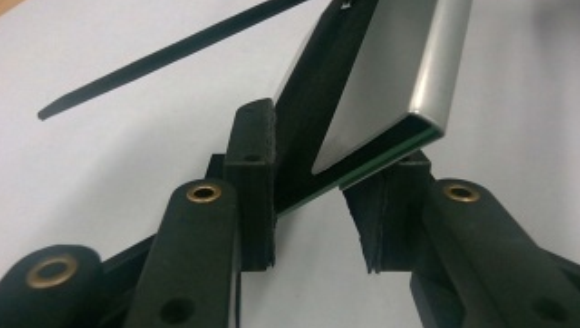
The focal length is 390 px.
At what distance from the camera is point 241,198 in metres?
0.084

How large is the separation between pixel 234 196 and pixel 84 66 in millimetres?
279

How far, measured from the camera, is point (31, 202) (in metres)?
0.217

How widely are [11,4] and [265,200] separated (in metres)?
0.472

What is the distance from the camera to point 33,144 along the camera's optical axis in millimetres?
246

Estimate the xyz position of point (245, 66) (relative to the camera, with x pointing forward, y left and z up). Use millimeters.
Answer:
(283, 32, 71)

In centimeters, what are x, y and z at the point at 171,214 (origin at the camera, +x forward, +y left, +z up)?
(7.1, 2.1, -0.9)

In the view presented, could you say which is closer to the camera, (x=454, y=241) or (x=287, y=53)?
(x=454, y=241)

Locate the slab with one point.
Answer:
(396, 51)

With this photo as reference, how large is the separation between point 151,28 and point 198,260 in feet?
1.031

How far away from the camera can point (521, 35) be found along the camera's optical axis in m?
0.284

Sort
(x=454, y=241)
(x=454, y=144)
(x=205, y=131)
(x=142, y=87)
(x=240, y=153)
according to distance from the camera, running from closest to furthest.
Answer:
(x=454, y=241) → (x=240, y=153) → (x=454, y=144) → (x=205, y=131) → (x=142, y=87)

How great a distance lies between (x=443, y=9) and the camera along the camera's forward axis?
8.0 cm

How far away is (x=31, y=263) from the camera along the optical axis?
2.44 inches

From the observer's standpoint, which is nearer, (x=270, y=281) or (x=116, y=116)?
(x=270, y=281)

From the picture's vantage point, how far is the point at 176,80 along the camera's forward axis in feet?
0.910

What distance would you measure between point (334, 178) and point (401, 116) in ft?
0.069

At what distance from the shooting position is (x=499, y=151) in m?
0.217
